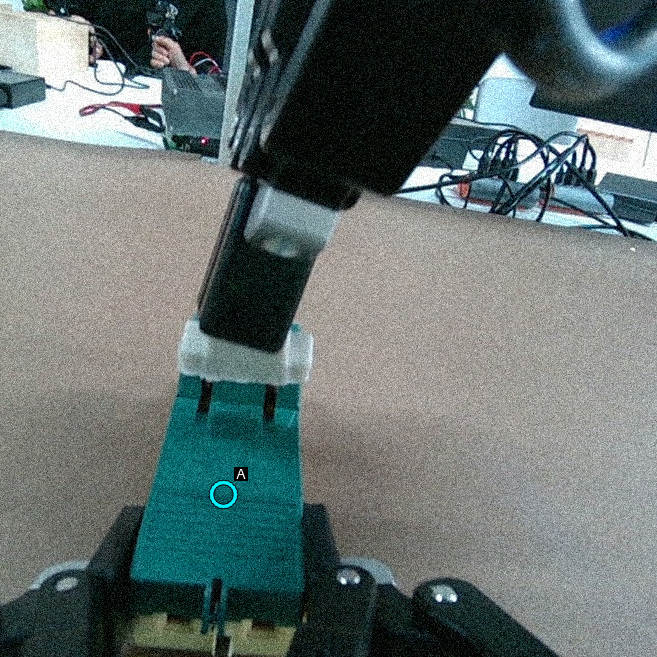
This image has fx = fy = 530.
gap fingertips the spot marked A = 3 cm
